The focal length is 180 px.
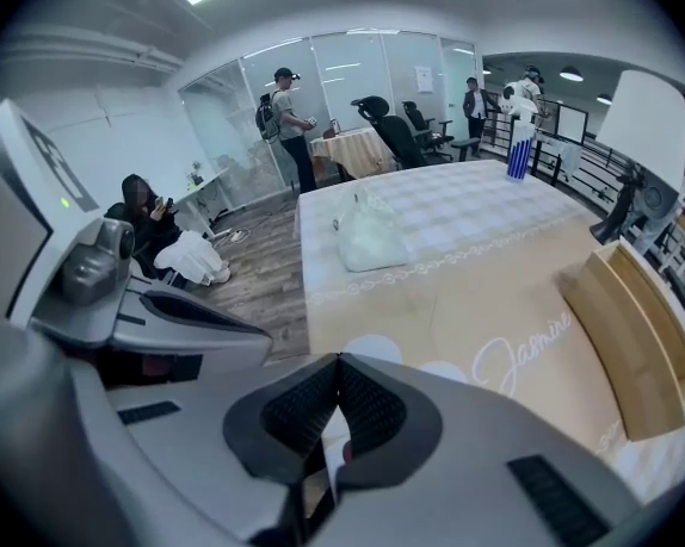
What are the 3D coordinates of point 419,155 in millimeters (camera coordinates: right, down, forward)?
(516, -787, 1019)

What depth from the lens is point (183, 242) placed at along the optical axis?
1.331 metres

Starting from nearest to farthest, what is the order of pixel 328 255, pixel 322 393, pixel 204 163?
pixel 322 393
pixel 328 255
pixel 204 163

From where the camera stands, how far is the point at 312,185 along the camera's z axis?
225.0 cm

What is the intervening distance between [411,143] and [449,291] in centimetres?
117.3

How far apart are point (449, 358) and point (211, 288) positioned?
6.435ft

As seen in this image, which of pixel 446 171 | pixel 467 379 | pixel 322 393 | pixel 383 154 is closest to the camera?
pixel 322 393

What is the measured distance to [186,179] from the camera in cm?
208.1

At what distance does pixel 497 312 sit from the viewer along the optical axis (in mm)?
178

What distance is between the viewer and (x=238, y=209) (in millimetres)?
2998

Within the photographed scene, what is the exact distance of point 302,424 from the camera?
72 millimetres

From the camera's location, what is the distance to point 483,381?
136 millimetres

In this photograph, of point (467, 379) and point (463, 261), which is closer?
point (467, 379)

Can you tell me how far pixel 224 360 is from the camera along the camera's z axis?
0.093m

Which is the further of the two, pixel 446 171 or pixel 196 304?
pixel 446 171

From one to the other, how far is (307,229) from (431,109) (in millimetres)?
4023

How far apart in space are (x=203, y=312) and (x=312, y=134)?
3.361 meters

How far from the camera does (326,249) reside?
318 mm

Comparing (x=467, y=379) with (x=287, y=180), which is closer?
(x=467, y=379)

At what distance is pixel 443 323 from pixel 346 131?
262.5cm

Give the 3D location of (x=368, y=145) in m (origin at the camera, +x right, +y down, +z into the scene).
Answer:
(0.321, -1.589, 1.946)

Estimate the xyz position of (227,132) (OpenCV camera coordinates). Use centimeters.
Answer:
(-192.4, -233.6, 221.8)

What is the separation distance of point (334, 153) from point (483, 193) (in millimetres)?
2127
